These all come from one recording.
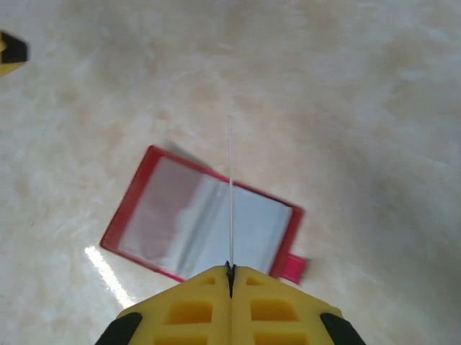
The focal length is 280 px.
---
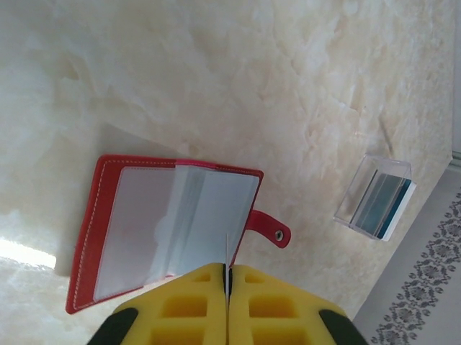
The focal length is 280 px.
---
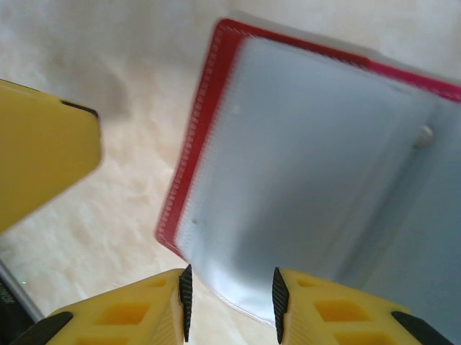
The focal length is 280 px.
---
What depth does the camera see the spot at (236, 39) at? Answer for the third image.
4.3 in

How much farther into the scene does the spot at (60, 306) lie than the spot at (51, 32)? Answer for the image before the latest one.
2.0 in

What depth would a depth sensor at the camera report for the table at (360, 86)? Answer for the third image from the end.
11.3 in

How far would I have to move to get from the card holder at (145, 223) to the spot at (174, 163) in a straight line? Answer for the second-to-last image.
1.8 in

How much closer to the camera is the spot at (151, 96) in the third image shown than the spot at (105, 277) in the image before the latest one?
1.7 in

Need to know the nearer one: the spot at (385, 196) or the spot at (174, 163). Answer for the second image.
the spot at (174, 163)

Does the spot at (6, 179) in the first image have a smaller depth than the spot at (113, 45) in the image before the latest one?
no

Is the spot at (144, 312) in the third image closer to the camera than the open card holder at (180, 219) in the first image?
yes

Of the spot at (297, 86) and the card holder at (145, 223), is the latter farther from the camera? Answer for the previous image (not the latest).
no

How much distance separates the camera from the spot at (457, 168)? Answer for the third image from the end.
10.0 in

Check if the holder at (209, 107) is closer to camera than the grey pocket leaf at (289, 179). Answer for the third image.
no

